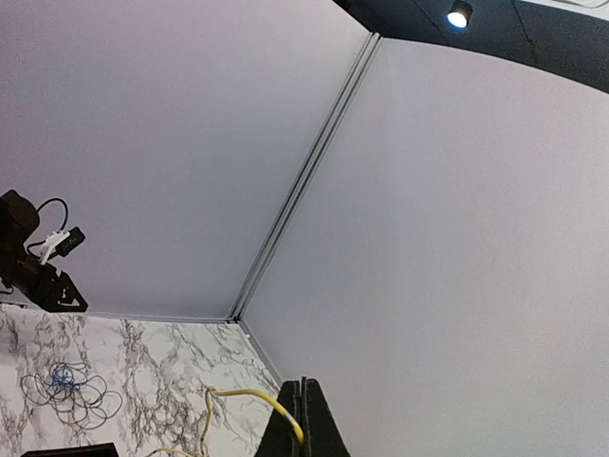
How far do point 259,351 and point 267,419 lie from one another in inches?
9.70

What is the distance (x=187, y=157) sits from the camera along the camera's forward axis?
0.721 meters

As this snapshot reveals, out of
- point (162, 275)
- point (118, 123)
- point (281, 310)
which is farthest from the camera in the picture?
point (281, 310)

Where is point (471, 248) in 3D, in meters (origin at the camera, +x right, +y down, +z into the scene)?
(0.313, 0.037, 0.569)

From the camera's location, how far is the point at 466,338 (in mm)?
537

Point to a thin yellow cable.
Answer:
(229, 393)

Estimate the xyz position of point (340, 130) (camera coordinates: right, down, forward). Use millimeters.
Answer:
(99, -266, 875)

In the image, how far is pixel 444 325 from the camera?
0.576 m

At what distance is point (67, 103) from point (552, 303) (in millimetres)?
957

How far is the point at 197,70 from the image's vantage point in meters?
0.631

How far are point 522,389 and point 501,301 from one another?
16.5 cm

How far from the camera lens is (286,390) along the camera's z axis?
84 mm

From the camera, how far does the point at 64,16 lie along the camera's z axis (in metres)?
0.414

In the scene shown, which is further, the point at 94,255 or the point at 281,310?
the point at 281,310

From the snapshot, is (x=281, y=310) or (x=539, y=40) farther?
(x=539, y=40)

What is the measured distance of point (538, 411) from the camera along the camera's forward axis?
406mm

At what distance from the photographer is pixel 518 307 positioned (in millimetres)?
481

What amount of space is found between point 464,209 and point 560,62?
154.25 inches
